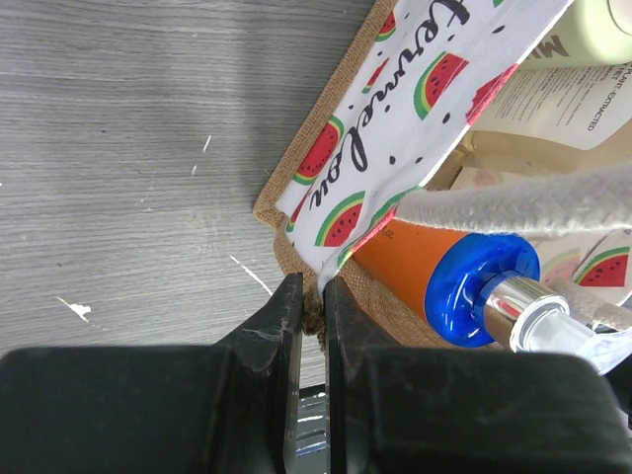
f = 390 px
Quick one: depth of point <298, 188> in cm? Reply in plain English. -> 23.7cm, roughly.
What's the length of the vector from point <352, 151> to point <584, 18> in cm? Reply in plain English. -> Approximately 10.4cm.
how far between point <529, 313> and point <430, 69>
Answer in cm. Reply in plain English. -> Roughly 9.6cm.
